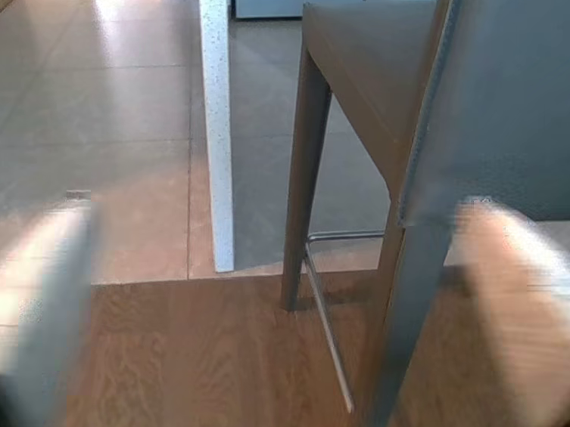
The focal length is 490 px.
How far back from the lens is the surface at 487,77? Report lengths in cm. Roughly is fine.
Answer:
29
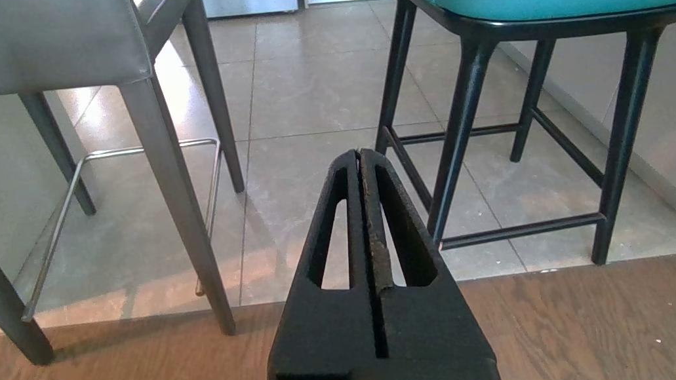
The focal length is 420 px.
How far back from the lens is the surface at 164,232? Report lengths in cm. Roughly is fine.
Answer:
100
